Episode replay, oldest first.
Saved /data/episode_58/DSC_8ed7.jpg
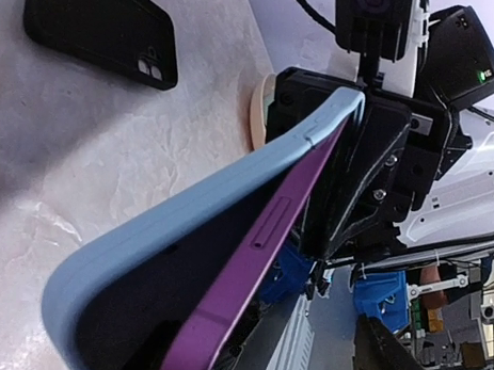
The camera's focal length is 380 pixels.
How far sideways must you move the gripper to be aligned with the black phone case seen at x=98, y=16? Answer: Just about 11.8 cm left.
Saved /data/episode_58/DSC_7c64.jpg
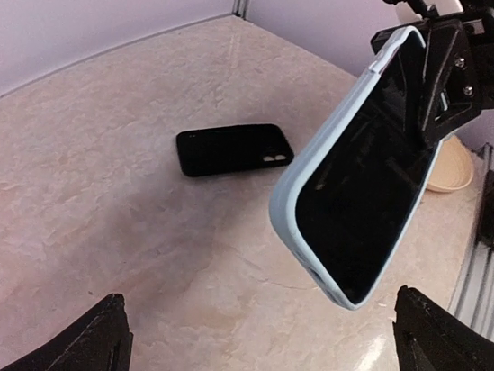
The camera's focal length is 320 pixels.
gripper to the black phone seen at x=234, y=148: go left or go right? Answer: Left, I think.
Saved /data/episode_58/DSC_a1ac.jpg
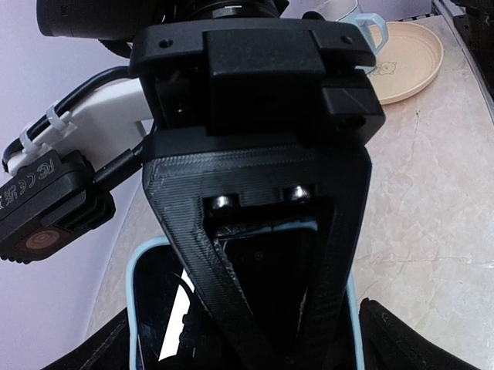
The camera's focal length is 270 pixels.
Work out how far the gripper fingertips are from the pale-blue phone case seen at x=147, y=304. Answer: Roughly 3.9 cm.
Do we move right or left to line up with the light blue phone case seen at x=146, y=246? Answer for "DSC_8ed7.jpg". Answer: Easy: left.
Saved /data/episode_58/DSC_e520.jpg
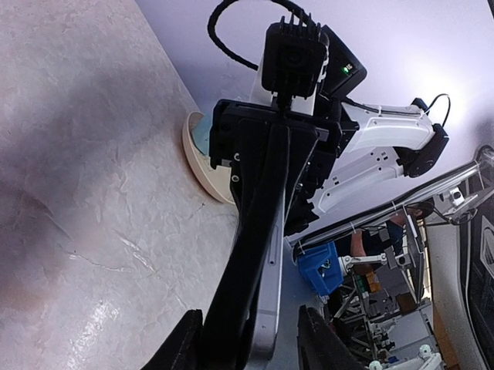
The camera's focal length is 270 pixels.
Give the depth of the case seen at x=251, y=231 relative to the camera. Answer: It's about 9.9 cm away.
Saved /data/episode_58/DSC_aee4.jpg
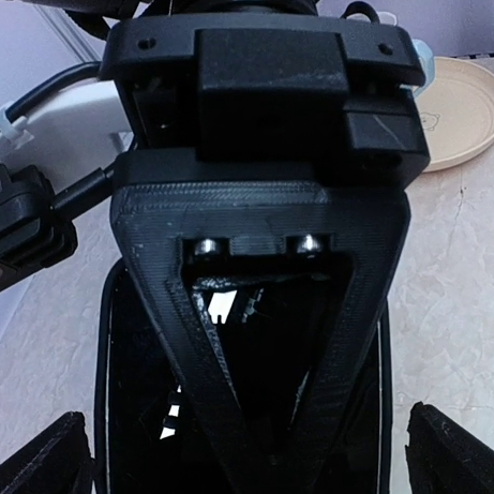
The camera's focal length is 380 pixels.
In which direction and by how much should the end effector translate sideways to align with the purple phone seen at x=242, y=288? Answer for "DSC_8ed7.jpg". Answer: 0.5 cm left, more or less.
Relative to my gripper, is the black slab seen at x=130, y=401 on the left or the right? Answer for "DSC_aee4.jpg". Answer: Hmm, left.
